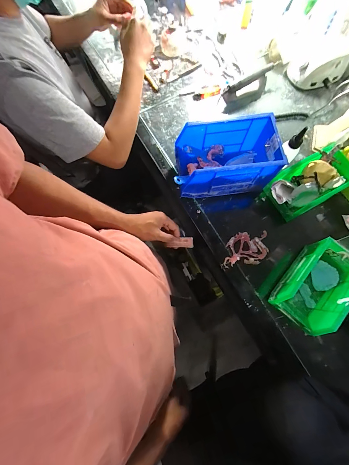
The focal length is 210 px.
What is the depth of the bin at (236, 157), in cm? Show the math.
Edges: (175, 155), (286, 156)
True size ≈ 26.6 cm
Apparent size = √((286 - 175)² + (156 - 155)²) = 111 px
Depth = focal length · true size / apparent size = 210 · 26.6 / 111 = 50.3 cm
